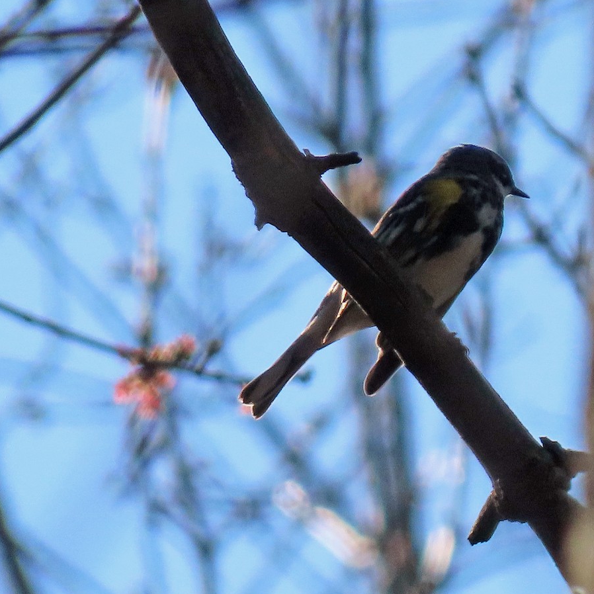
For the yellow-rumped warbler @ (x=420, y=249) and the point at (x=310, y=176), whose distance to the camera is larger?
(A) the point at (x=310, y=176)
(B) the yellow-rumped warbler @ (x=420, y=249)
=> (B)
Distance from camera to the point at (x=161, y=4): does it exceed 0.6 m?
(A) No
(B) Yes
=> (A)
